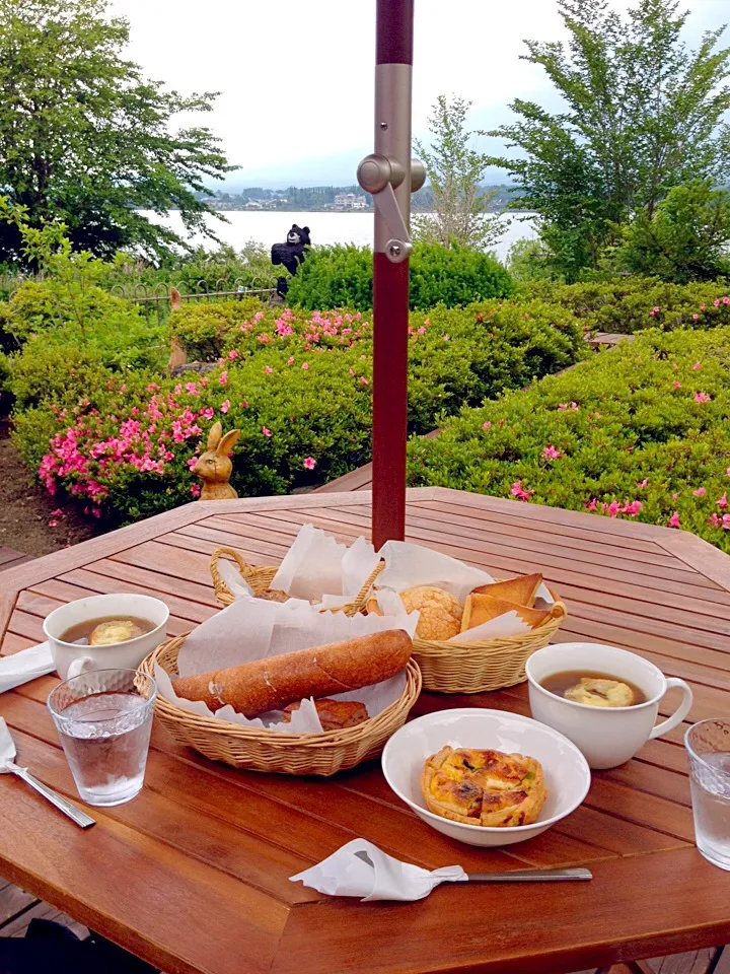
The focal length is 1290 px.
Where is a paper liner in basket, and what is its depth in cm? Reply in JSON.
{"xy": [274, 640], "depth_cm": 114.1}
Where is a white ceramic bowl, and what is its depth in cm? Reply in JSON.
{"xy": [496, 738], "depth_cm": 107.5}
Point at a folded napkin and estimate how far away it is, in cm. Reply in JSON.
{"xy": [375, 874], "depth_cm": 93.5}
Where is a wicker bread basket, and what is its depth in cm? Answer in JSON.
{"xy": [273, 742], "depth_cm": 102.0}
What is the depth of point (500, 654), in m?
1.151
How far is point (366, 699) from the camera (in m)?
1.109
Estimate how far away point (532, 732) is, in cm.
106.4
